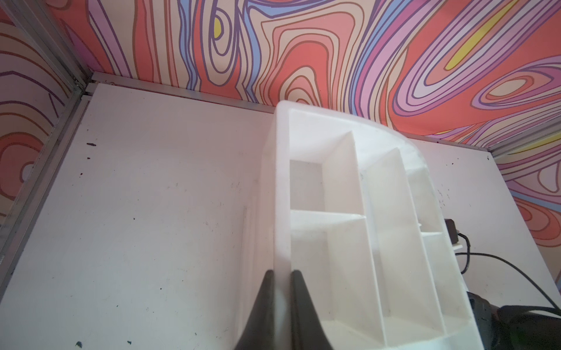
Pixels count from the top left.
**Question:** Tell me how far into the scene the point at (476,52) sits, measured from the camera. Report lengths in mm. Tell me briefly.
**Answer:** Maybe 398 mm.

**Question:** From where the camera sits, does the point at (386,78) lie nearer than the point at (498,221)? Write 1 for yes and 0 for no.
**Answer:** 1

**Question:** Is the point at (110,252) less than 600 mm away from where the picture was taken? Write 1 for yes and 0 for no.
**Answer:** 1

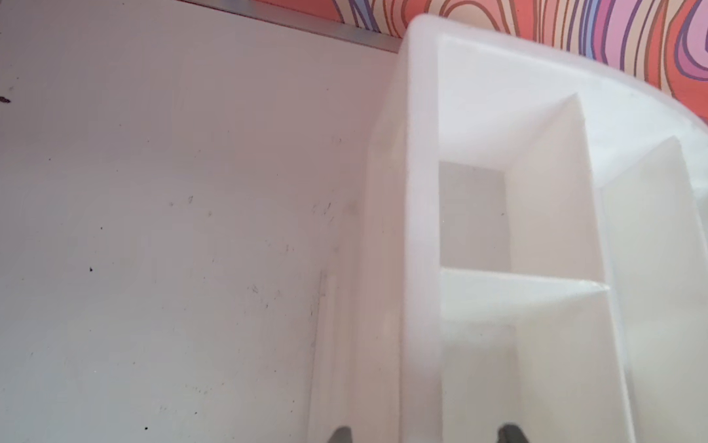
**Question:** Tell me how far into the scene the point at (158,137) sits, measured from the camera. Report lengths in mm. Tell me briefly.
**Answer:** Maybe 387 mm.

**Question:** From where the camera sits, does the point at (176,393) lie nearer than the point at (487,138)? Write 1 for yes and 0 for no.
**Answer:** 0

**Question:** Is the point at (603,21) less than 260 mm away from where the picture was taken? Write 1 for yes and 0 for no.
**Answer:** 0

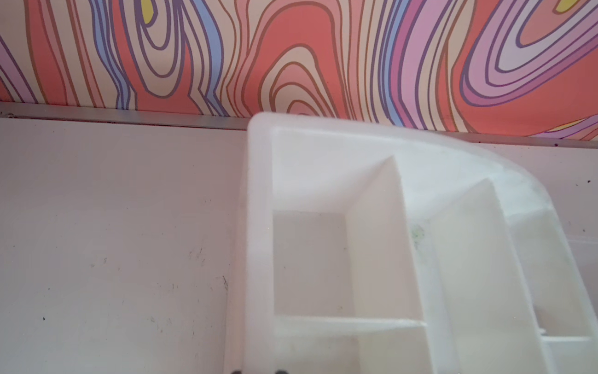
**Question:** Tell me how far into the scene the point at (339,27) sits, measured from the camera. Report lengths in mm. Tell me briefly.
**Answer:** Maybe 402 mm.

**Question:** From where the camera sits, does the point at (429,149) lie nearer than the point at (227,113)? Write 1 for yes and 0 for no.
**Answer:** 1

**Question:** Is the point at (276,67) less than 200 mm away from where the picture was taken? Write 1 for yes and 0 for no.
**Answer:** 0

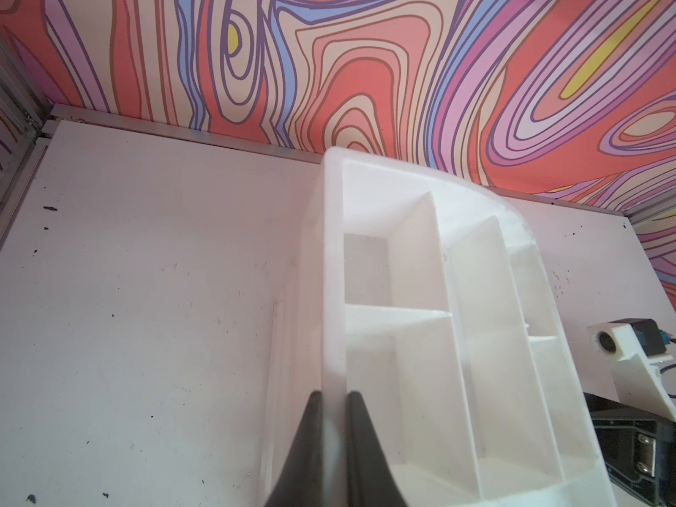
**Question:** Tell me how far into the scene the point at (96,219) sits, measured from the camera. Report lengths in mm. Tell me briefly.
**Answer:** Maybe 337 mm.

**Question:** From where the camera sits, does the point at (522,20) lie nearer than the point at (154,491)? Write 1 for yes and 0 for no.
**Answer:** 0

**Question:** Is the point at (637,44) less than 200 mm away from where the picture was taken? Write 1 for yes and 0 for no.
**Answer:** 0

